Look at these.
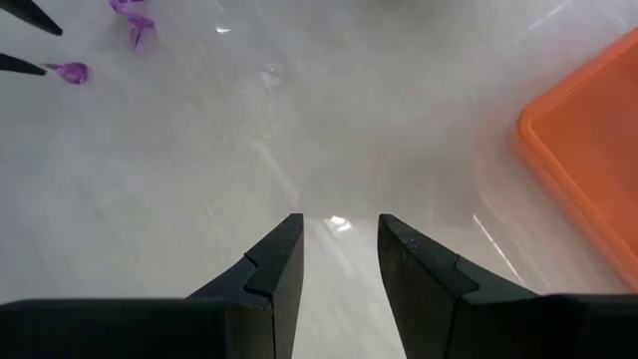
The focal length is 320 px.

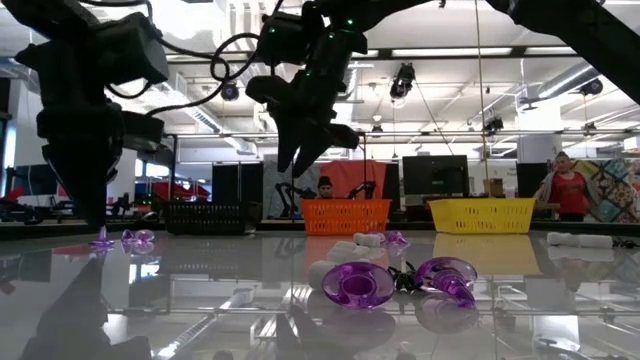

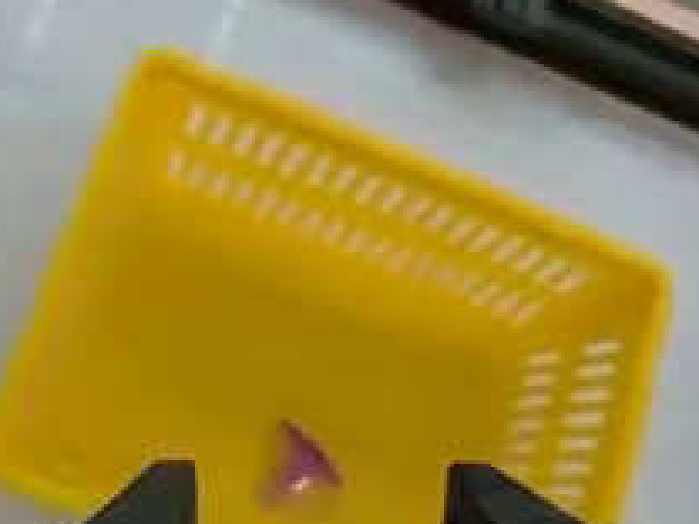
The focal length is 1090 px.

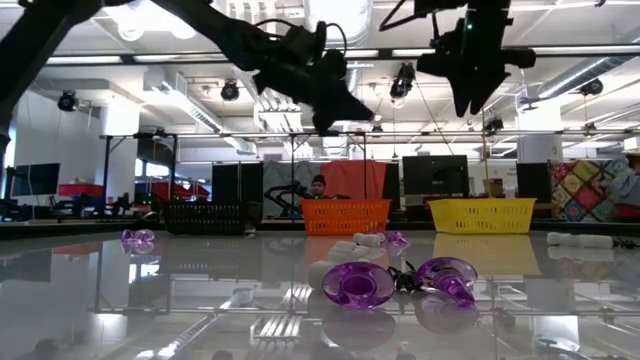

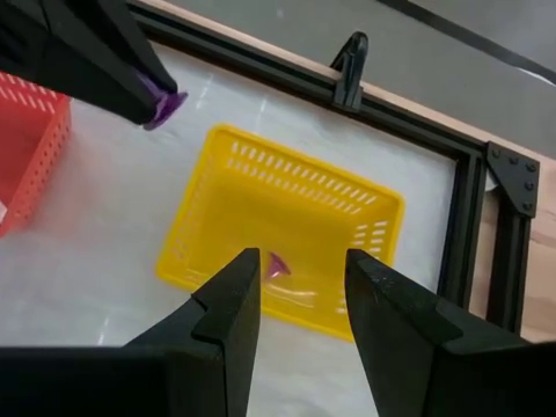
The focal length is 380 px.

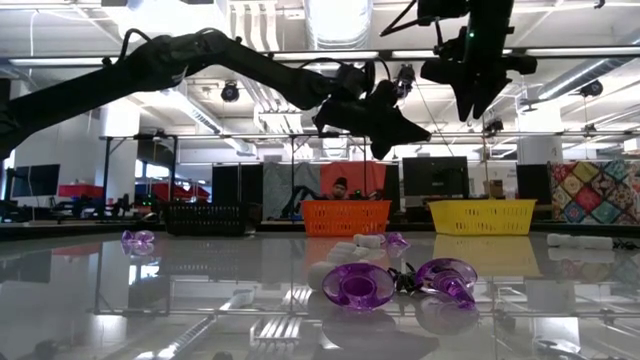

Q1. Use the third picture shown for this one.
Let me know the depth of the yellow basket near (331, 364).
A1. 322 mm

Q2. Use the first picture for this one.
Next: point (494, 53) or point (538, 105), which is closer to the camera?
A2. Point (538, 105)

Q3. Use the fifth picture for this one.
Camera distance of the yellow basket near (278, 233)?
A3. 313 mm

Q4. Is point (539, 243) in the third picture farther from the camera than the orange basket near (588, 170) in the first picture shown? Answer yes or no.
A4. Yes

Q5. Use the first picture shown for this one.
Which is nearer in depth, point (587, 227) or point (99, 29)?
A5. Point (587, 227)

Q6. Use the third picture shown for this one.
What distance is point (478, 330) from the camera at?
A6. 336 mm

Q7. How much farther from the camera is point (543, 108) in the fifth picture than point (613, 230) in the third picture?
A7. 1221 mm

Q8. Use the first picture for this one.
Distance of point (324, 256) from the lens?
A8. 206 mm

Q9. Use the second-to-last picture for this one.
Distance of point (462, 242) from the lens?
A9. 337 mm

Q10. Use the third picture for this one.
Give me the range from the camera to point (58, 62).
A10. 324 mm

